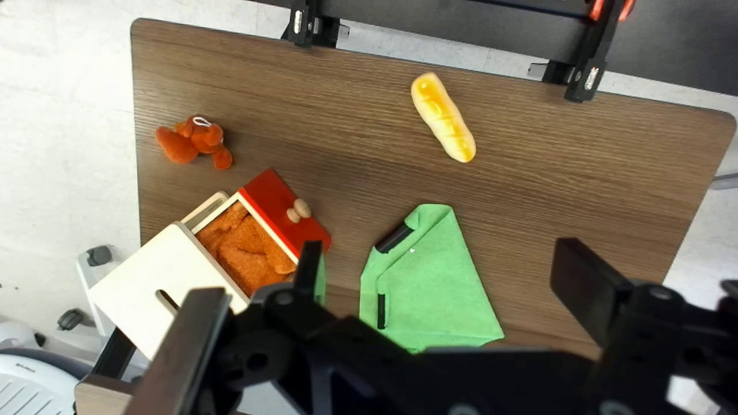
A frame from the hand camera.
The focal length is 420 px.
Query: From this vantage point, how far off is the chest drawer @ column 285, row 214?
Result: About 45.3 centimeters
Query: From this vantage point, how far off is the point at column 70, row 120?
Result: About 129.4 centimeters
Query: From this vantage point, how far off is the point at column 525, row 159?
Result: About 44.0 centimeters
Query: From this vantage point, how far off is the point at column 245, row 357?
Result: About 10.1 centimeters
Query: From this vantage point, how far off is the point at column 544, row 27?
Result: About 39.2 centimeters
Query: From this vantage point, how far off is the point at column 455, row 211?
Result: About 47.2 centimeters
